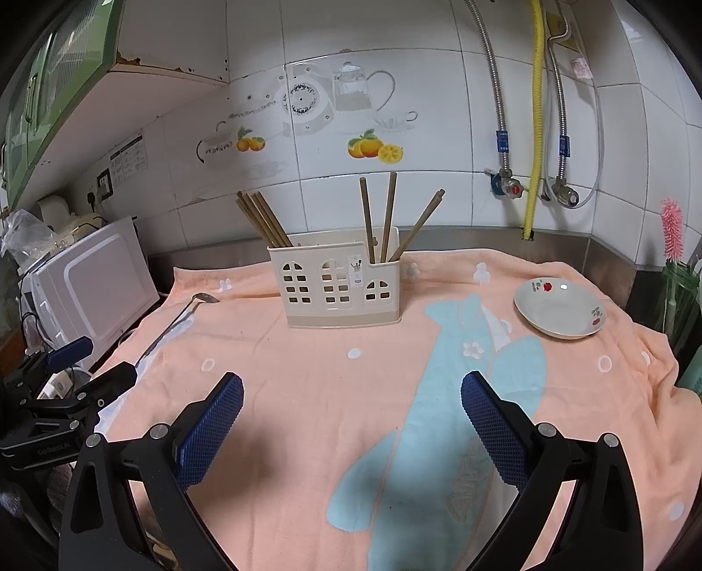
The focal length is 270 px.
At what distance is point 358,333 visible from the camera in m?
0.423

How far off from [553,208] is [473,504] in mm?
547

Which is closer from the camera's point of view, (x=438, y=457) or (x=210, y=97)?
(x=438, y=457)

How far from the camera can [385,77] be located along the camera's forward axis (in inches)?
14.05

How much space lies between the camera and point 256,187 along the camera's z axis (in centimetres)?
49.6

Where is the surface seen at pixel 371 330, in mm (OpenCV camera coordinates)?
(34, 50, 425)

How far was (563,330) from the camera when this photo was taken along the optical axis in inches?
13.05

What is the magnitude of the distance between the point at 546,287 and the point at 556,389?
24.5 cm

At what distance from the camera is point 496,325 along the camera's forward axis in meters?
0.395

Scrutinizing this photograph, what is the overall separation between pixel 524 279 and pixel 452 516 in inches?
17.65

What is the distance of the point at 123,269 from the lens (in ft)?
1.514

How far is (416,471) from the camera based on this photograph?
8.64 inches

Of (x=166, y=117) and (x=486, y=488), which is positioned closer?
(x=486, y=488)

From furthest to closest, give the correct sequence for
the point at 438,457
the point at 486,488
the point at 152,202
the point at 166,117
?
the point at 152,202
the point at 166,117
the point at 438,457
the point at 486,488

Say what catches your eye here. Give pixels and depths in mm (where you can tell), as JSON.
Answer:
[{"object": "small white dish", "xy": [560, 313], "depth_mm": 374}, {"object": "jar", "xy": [680, 296]}, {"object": "white microwave", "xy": [88, 290]}, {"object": "long metal spoon", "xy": [176, 323], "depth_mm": 469}, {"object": "cream plastic utensil holder", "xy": [338, 286], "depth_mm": 400}]

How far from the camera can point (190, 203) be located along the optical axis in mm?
524

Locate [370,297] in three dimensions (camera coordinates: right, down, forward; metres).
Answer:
(0.030, -0.002, 0.410)

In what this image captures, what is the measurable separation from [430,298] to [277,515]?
42.2cm
